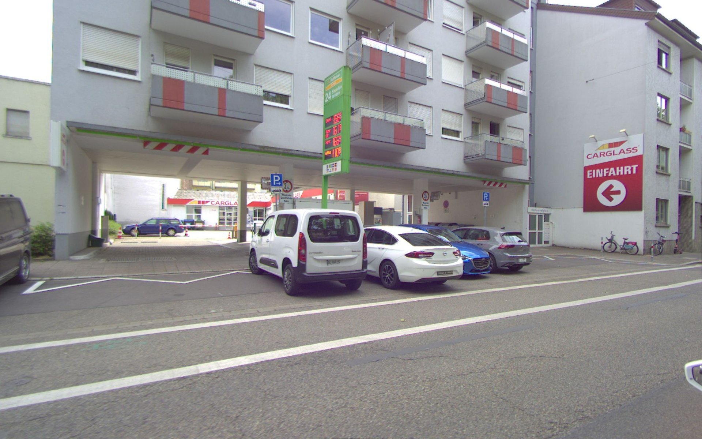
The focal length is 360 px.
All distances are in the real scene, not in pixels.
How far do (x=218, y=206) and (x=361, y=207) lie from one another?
5165 centimetres

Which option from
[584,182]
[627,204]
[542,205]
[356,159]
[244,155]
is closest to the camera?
[244,155]

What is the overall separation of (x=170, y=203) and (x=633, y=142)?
50817mm

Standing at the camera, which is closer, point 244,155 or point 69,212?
point 69,212

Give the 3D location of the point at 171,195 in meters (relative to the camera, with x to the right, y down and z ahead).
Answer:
(-25.07, -3.55, 49.50)

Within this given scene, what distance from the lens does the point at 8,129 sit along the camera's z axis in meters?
17.2

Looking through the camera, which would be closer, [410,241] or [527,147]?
[410,241]

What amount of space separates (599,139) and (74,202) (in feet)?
85.4

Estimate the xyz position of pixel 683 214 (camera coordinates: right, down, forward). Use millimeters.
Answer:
(21291, -464, 23265)

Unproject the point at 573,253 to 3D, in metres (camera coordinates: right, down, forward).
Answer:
(11.16, 1.52, 18.28)

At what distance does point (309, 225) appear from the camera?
7.56 m

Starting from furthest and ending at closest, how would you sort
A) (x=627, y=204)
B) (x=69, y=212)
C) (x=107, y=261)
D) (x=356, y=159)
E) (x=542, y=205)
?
(x=542, y=205) → (x=627, y=204) → (x=356, y=159) → (x=69, y=212) → (x=107, y=261)

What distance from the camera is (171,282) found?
829 centimetres

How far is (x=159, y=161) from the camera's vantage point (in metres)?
16.7

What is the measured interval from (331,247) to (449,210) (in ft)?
69.9

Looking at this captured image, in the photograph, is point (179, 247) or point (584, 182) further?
point (584, 182)

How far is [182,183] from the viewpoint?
65.3 m

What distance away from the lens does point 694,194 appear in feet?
77.5

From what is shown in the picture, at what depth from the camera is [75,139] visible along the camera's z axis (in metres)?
12.2

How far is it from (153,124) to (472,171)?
14919mm

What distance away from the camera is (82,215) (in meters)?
14.0

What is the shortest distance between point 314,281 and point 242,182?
1482 cm

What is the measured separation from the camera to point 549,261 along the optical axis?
48.6ft
